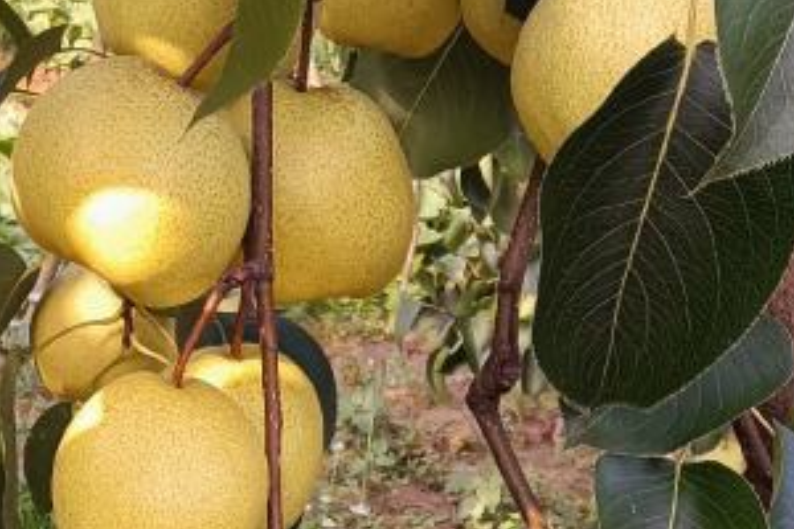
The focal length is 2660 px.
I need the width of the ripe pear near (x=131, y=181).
72 millimetres

